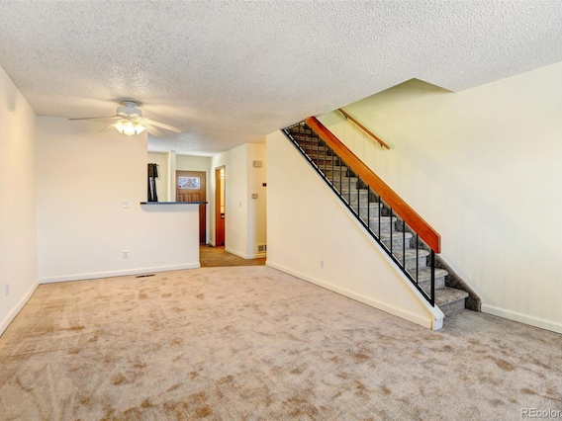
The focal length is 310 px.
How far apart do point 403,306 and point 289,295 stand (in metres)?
1.28

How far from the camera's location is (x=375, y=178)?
10.5 feet

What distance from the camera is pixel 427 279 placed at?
3.22m

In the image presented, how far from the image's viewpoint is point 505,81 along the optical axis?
2998 millimetres

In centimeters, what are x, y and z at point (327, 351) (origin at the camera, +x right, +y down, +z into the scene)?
(34, 106, 233)

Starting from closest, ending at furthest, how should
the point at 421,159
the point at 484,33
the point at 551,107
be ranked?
the point at 484,33 < the point at 551,107 < the point at 421,159

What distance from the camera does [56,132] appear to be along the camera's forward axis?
13.6ft

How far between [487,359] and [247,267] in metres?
3.65

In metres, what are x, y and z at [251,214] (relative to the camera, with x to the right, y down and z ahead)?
(-0.59, 0.09, 6.12)

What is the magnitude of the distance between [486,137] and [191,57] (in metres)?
2.89

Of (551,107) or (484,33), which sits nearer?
(484,33)

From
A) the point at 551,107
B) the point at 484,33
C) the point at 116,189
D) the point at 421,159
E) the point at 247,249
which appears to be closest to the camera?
the point at 484,33

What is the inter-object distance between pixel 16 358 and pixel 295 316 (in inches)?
87.5

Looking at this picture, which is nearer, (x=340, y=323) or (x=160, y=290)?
(x=340, y=323)

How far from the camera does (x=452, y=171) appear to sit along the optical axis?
3.43 m

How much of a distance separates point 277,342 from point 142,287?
2352 millimetres

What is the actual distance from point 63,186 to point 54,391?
3.30 meters

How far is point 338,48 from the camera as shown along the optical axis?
2353mm

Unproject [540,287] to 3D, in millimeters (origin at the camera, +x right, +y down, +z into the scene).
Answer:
(2310, 684, 2850)

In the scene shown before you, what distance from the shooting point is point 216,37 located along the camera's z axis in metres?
2.15

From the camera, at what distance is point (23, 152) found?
131 inches

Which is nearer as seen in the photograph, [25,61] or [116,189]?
[25,61]

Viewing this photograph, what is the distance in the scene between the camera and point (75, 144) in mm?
4261
